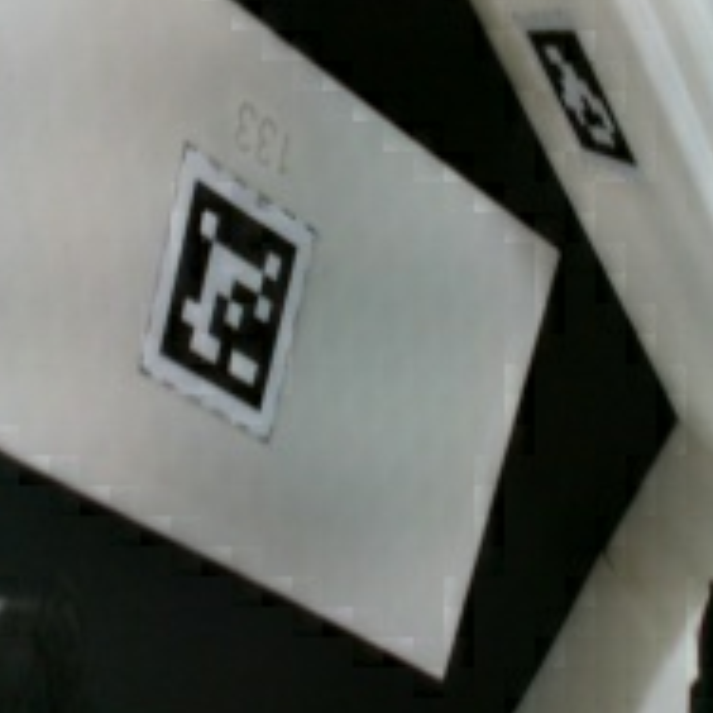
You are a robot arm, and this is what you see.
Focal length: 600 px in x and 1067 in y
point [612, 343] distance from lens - 16 centimetres.
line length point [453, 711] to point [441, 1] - 11 centimetres.
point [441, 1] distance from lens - 14 centimetres.
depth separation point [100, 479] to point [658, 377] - 5 centimetres.
